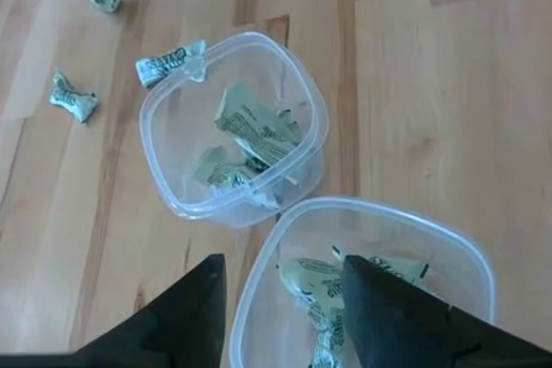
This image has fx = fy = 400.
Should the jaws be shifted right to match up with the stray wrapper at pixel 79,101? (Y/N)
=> N
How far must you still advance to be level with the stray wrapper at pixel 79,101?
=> Roughly 21.5 cm ahead of the tips.
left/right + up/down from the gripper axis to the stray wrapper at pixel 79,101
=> Move the gripper 14.0 cm left and 2.4 cm up.
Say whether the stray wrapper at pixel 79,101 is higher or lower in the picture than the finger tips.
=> The stray wrapper at pixel 79,101 is higher in the picture.
